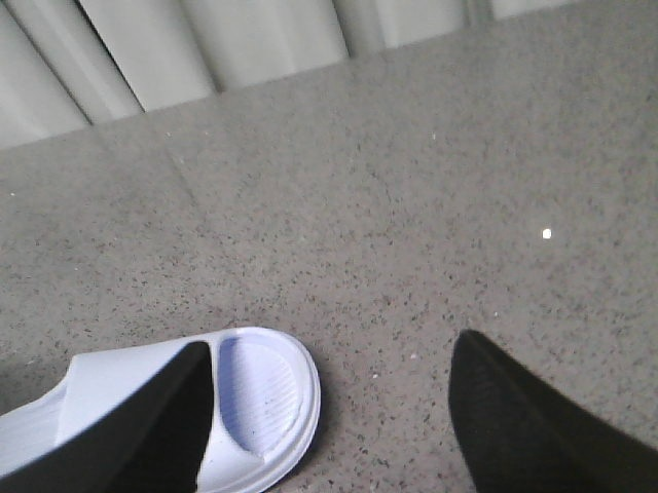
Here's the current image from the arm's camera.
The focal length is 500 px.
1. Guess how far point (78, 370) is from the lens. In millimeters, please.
274 millimeters.
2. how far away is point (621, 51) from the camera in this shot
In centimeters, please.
44.6 centimeters.
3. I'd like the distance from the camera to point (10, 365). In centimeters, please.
36.7 centimeters.
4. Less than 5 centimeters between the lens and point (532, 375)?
Nope.
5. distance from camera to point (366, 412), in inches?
10.6 inches.
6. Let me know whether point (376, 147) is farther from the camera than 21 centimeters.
Yep.
